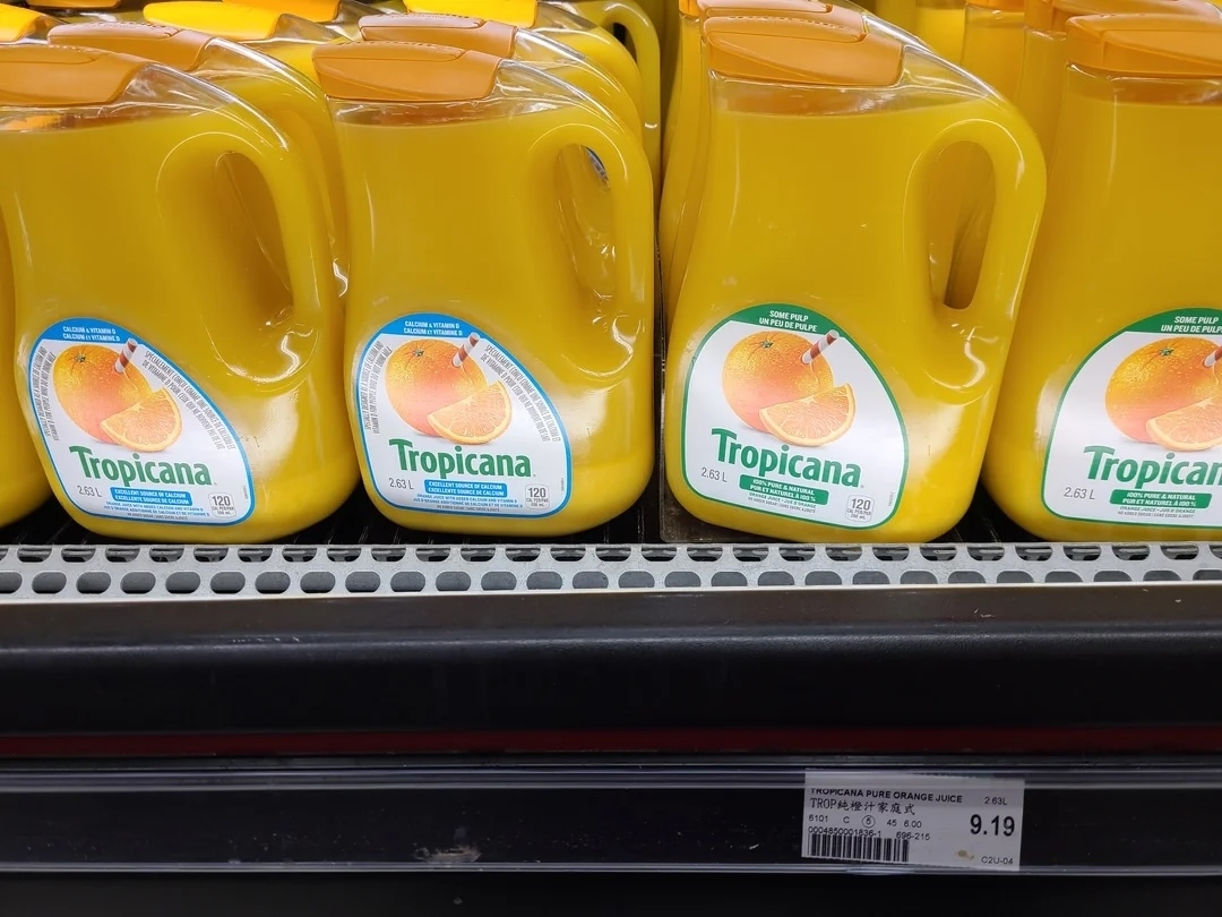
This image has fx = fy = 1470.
(1) Ignore everything else; how wide is the orange juice jug at pixel <836, 289> in meters? No need to be exact.
Solution: 0.16
(2) Measure the orange juice jug at pixel <836, 289> to the bottle handle at pixel <999, 248>, straight line. Give it in meters. No need to be exact.
Solution: 0.08
(3) Estimate the actual length of the price tag. Give it in meters. No need to be exact.
Solution: 0.11
(4) What's the 3D distance the price tag at pixel <914, 820> to the orange plastic cap at pixel <802, 49> in meters? No need to be exact.
Solution: 0.37
(5) How long is the orange plastic cap at pixel <802, 49> physically in meters? No need to be exact.
Solution: 0.09
